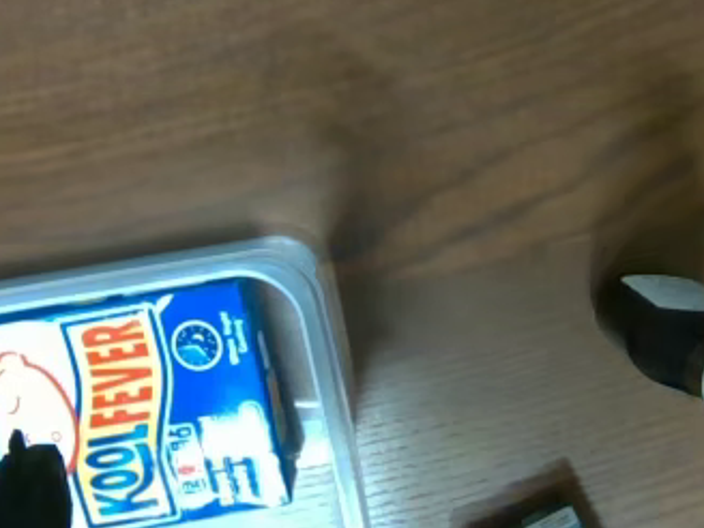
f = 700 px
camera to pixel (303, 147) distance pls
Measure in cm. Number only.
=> 30.6
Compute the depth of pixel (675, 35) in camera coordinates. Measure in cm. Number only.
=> 28.5
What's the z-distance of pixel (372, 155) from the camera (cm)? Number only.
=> 30.4
